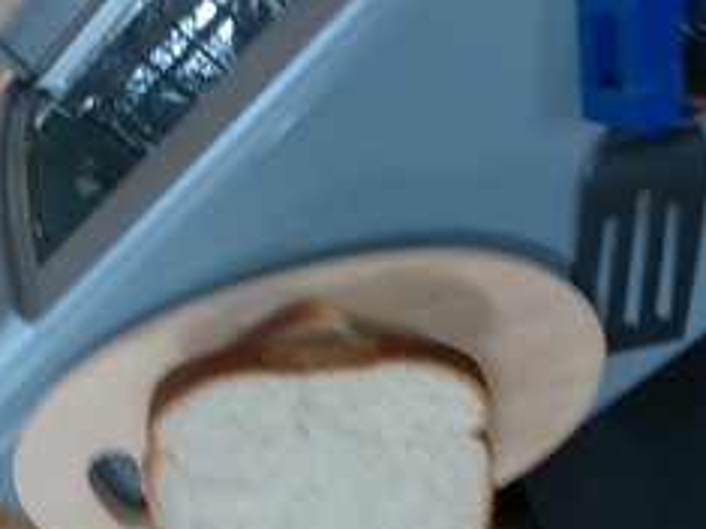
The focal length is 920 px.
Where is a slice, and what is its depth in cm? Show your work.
Position in the image: (319, 464)
Edges: (148, 481), (489, 448)
Size in pixels = √((489 − 148)² + (481 − 448)²) = 343 px
Actual size ≈ 10.1 cm
Depth = focal length × actual size / size in pixels = 920 × 10.1 / 343 = 27.1 cm
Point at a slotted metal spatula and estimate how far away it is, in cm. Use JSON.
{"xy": [644, 181], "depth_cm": 29.3}
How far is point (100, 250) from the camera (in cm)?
29.6
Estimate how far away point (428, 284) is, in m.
0.288
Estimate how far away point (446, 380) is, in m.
0.256
